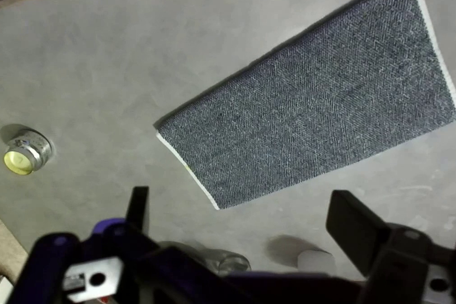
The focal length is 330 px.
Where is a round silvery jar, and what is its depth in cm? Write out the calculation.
Pixel: (35, 147)
Endpoints: (9, 169), (43, 135)
Size in pixels = sqrt((43 - 9)^2 + (169 - 135)^2) = 48 px
Real size: about 9.4 cm
Distance = focal length * real size / size in pixels = 330 * 9.4 / 48 = 64.6 cm
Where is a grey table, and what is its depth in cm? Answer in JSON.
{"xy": [94, 65], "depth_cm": 55.8}
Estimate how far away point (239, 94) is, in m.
0.548
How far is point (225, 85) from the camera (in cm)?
54.2
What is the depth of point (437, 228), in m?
0.662
